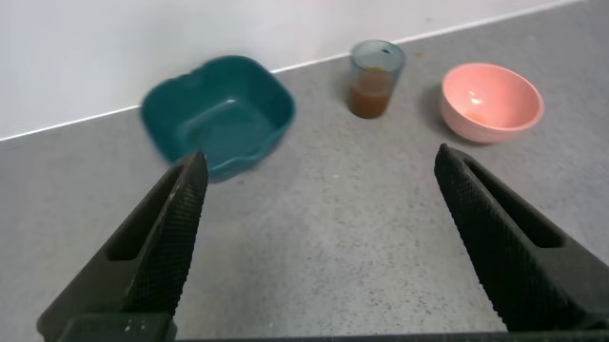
Give me the range from the camera to pixel (310, 58).
Approximately 633 mm.
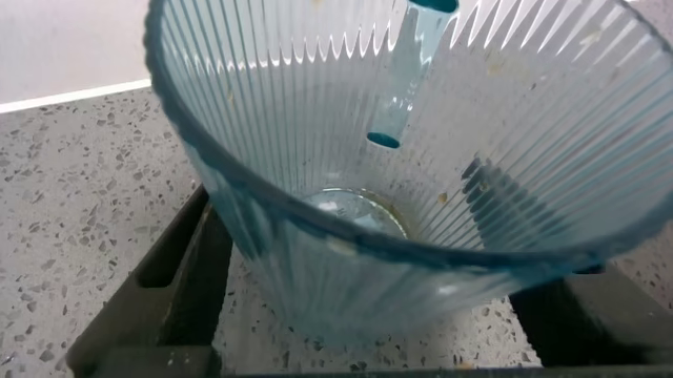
Give me the range from the camera to pixel (631, 331).
Approximately 61 mm.
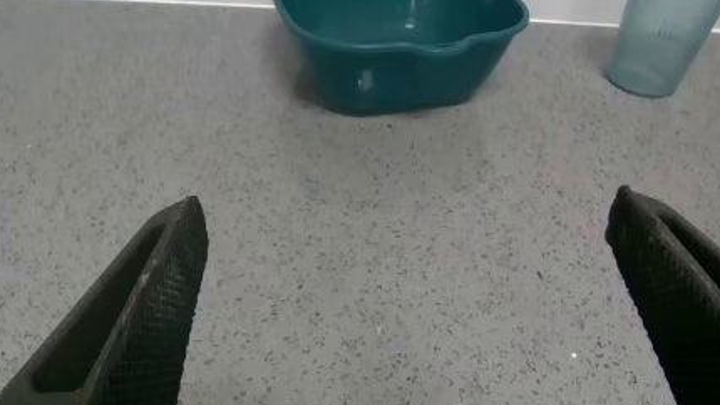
Give me the range from the camera to the tub at (397, 24).
Approximately 593 mm.
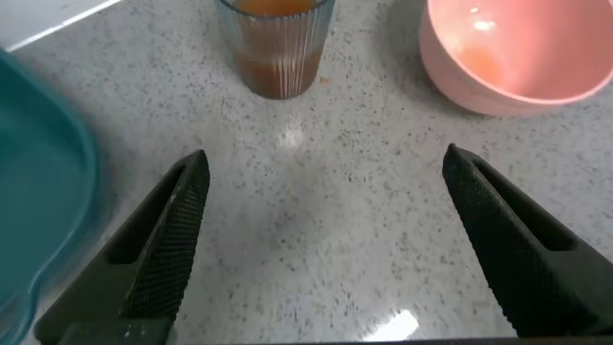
Give me the range from the camera to pixel (304, 278).
Approximately 242 mm.
